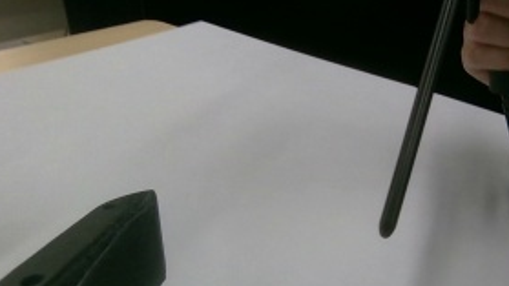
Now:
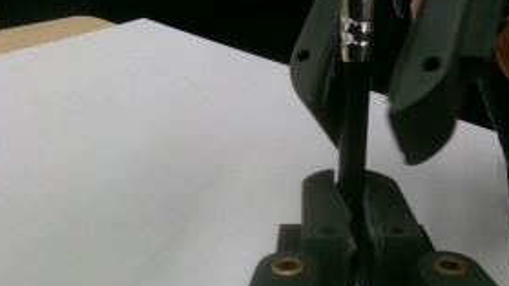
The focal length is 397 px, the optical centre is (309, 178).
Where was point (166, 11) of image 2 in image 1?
[215, 17]
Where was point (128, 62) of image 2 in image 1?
[194, 58]
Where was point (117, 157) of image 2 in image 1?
[192, 129]
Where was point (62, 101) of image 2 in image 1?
[146, 87]
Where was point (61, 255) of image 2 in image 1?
[159, 194]
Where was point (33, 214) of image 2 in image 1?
[136, 166]
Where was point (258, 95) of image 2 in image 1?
[302, 85]
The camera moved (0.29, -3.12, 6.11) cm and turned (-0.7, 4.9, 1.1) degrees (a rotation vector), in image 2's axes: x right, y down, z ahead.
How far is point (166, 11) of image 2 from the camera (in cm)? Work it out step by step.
Same point in image 1: (215, 17)
Lens distortion: small
Without the rotation = (215, 17) rotated by (0.7, -4.9, -1.1) degrees = (174, 9)
Shift in x = 174 - 166 = 8 px, too small to triangulate
Depth ≈ 111.7 cm
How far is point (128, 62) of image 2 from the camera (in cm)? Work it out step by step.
Same point in image 1: (194, 58)
Lens distortion: small
Without the rotation = (194, 58) rotated by (0.7, -4.9, -1.1) degrees = (153, 52)
Shift in x = 153 - 128 = 25 px
Pixels from centre = 153 - 309 = -156 px
Depth = (focal length × move right - pixels from centre × move ahead) / shift = (397 × 0.29 - (-156) × 6.11) / 25 = (115.13 - (-953.16)) / 25 = 1068.29 / 25 = 42.7 cm
